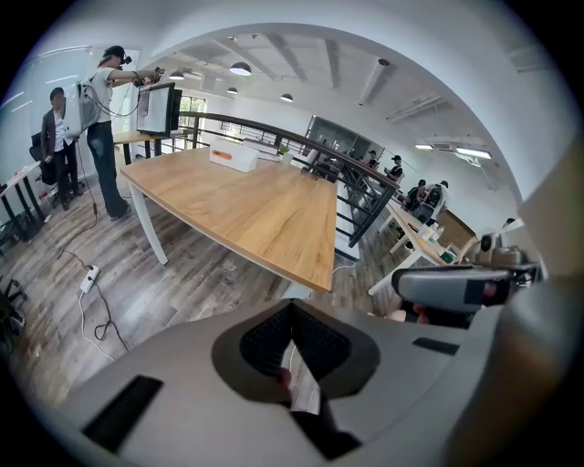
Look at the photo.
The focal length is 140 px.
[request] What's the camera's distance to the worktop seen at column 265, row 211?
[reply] From the viewpoint of this photo, the worktop seen at column 265, row 211 is 45.2 cm away.
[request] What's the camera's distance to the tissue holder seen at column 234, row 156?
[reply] From the viewpoint of this photo, the tissue holder seen at column 234, row 156 is 60.3 cm away.
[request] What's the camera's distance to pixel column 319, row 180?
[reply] From the viewpoint of this photo, pixel column 319, row 180 is 100.7 cm away.
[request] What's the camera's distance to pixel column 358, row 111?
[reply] From the viewpoint of this photo, pixel column 358, row 111 is 434.5 cm away.
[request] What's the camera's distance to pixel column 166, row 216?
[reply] From the viewpoint of this photo, pixel column 166, row 216 is 113.8 cm away.
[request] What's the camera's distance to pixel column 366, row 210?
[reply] From the viewpoint of this photo, pixel column 366, row 210 is 140.4 cm away.
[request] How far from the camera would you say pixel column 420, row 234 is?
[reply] Relative to the camera, pixel column 420, row 234 sits at a depth of 100.2 cm.
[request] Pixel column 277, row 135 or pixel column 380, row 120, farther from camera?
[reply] Comparing how far pixel column 277, row 135 and pixel column 380, row 120 are from the camera, the farther is pixel column 380, row 120.
